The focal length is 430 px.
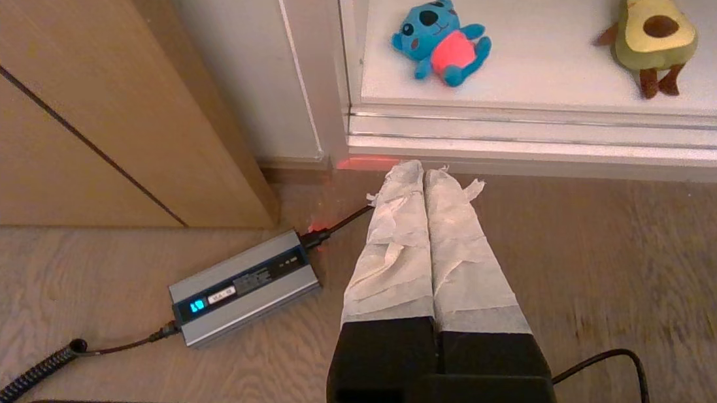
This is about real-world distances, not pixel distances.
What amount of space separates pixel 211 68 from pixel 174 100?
0.480 feet

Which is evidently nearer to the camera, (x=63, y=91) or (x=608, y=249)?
(x=63, y=91)

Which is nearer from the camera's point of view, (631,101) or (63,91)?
(63,91)

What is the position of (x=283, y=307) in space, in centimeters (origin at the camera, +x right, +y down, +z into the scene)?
(-12.6, 17.9, 72.5)

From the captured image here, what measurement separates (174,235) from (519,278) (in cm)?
61.9

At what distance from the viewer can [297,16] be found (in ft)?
1.597

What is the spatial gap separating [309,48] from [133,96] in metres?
0.211

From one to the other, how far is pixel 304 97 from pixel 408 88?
0.260 m

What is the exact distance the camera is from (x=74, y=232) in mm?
798

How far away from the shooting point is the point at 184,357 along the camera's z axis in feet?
2.308

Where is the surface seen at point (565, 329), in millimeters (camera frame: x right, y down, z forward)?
(343, 212, 690)

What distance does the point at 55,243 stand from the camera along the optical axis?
0.792 metres

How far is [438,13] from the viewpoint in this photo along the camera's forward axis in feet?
2.496

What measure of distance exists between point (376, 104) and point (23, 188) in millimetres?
571

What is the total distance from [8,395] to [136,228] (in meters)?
0.300

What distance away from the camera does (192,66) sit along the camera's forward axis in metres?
0.426

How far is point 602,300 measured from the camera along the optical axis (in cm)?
70.6

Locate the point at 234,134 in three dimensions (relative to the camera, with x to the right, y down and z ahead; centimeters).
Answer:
(-15.8, -8.6, 54.6)

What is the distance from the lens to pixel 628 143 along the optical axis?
74.2cm

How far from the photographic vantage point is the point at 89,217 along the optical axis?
2.402 ft
